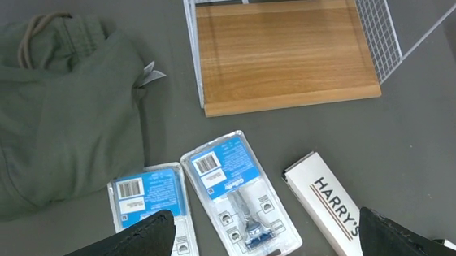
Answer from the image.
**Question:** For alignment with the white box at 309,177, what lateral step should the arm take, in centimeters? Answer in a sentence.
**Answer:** The horizontal offset in the image from the tool tip to the white box at 309,177 is 6.2 cm right.

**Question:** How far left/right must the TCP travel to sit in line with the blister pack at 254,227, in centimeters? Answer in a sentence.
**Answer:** To line the gripper up with the blister pack at 254,227, it needs to move 1.5 cm left.

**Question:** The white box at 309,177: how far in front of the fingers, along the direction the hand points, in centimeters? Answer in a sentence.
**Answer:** The forward distance from the fingertips along the gripper's pointing direction to the white box at 309,177 is 21.1 cm.

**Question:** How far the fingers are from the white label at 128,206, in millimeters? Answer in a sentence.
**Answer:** The white label at 128,206 lies roughly 334 mm from the fingertips.

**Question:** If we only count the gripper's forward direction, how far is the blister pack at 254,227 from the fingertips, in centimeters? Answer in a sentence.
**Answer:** Counting only the direction the gripper points, the blister pack at 254,227 is ahead of the jaw tips by 15.0 cm.

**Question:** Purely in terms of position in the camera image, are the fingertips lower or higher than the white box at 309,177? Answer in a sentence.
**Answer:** In the camera image, the fingertips appear lower than the white box at 309,177.

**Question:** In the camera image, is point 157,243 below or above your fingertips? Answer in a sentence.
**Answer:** In the camera image, point 157,243 is below the fingertips.

